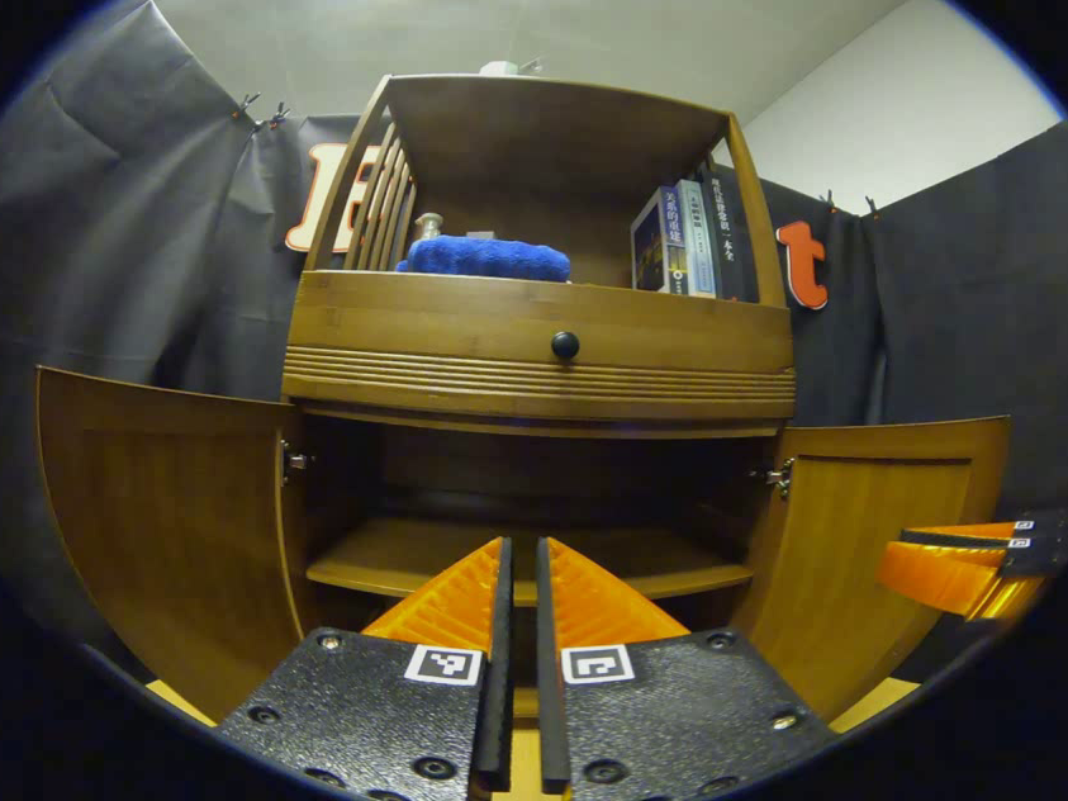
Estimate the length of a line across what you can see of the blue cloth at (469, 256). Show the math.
Actual span ≈ 17.6 cm
Edge pixels: (408, 252), (570, 263)
Span in pixels = √((570 − 408)² + (263 − 252)²) = 162 px
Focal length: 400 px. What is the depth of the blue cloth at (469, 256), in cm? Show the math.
Distance = focal length × actual span ÷ span in pixels = 400 × 17.6 ÷ 162 = 43.5 cm
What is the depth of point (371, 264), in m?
0.585
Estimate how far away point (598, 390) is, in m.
0.365
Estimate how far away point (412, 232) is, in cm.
76.4
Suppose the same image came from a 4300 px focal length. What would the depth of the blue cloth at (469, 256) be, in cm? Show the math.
Distance = focal length × actual span ÷ span in pixels = 4300 × 17.6 ÷ 162 = 467.2 cm
